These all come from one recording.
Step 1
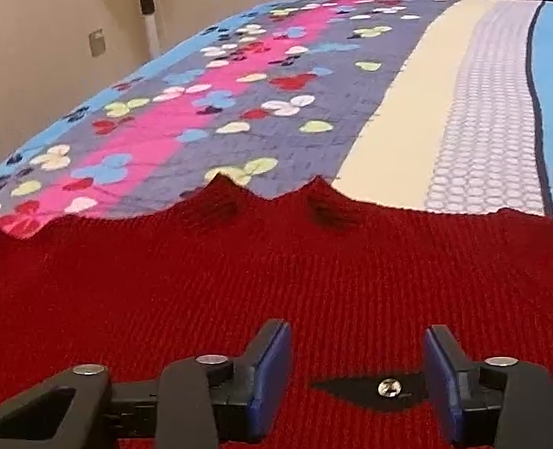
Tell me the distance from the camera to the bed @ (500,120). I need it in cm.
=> 61.9
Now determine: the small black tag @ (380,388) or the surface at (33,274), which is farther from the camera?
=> surface at (33,274)
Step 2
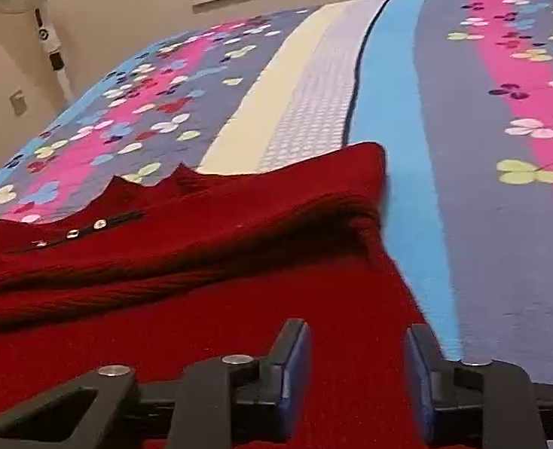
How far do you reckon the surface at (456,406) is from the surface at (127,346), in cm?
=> 40.0
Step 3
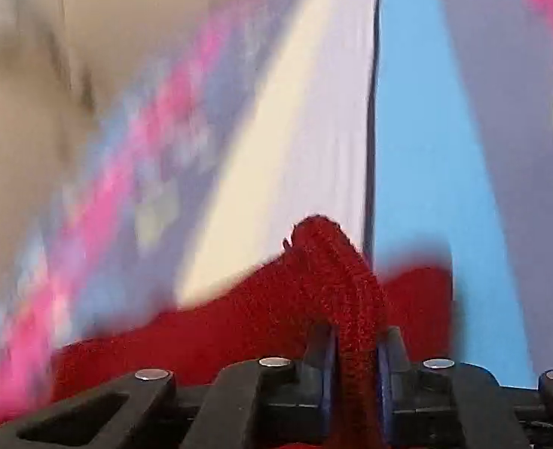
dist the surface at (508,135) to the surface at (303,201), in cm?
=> 20.4
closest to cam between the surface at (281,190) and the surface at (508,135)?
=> surface at (508,135)
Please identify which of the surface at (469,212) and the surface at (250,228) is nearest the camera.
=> surface at (469,212)
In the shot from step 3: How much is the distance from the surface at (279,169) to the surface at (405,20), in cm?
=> 34.7
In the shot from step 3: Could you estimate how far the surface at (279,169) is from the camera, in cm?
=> 62.9
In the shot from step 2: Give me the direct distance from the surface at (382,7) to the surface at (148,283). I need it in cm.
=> 117.3
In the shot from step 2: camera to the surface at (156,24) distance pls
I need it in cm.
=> 218.9
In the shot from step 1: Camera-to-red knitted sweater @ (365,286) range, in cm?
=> 36.0
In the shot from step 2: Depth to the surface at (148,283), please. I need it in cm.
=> 49.6
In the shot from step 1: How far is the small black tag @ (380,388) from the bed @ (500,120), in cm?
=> 44.3
